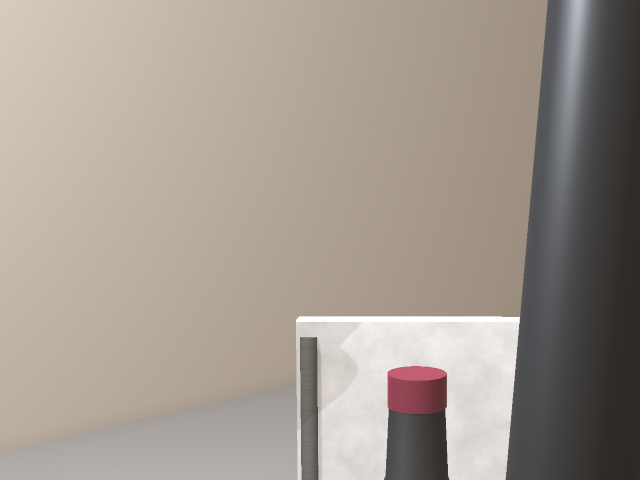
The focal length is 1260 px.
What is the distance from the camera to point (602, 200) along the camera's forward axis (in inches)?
16.69

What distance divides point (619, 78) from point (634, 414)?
0.386ft

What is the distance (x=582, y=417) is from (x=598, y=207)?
7.4 cm

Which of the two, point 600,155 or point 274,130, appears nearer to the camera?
point 600,155

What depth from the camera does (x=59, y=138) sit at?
4.146 metres

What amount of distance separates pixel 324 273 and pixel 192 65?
103.7 cm

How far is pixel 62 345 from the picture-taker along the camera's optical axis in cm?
423.1

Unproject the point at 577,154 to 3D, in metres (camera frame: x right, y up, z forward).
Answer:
(0.087, 0.029, 0.425)

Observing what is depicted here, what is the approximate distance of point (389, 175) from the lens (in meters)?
5.203

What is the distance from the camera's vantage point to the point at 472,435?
2034mm

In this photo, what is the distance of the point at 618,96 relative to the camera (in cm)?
41.7

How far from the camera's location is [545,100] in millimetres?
437

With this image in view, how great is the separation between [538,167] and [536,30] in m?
5.468

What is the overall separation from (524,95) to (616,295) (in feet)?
17.776

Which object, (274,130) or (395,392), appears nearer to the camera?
(395,392)

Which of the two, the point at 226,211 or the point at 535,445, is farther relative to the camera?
the point at 226,211

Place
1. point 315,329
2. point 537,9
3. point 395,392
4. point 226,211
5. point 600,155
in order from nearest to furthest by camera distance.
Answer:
point 600,155
point 395,392
point 315,329
point 226,211
point 537,9

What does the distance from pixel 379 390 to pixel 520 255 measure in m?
3.899

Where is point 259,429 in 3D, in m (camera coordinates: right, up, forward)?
(-0.209, -0.655, 4.348)

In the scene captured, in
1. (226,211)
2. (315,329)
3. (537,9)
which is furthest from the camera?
(537,9)

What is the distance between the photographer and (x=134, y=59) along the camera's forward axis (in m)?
4.311

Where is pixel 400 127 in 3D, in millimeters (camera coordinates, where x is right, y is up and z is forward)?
(334, 467, 5218)

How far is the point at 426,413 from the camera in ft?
2.041
